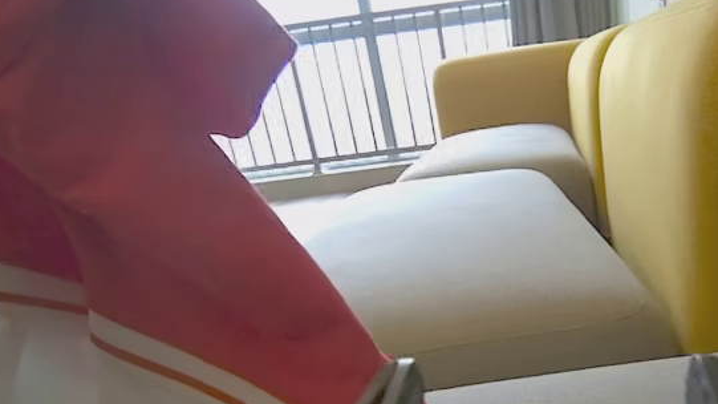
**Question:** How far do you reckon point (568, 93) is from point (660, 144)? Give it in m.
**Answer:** 1.81 metres

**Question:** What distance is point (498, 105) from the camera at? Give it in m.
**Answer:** 2.60 metres

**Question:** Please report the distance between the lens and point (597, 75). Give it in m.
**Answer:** 1.57 metres

